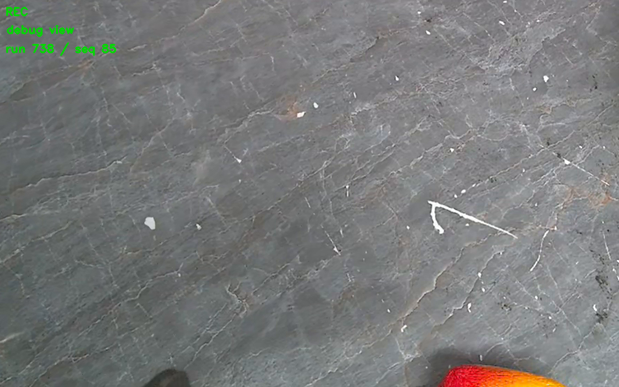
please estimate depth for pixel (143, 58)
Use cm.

44.1 cm

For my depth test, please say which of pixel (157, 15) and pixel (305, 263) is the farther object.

pixel (157, 15)

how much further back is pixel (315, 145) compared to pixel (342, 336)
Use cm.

5.9 cm

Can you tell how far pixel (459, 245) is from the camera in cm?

33.0 cm

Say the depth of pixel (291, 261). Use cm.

34.6 cm

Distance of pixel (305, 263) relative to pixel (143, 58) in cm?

23.0 cm

